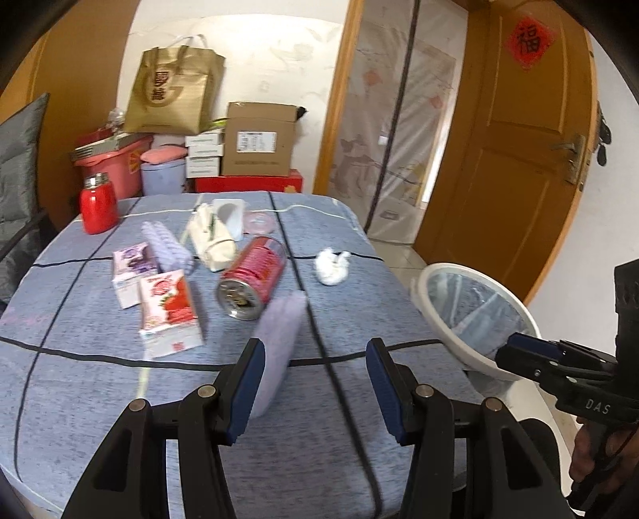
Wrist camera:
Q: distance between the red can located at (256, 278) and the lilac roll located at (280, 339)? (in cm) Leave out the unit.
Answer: 6.3
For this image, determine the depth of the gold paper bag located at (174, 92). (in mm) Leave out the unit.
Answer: 492
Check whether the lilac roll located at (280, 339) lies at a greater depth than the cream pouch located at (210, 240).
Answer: no
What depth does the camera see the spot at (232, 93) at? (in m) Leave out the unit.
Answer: 0.718
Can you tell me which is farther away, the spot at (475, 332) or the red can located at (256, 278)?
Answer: spot at (475, 332)
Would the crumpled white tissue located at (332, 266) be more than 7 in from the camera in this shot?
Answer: yes
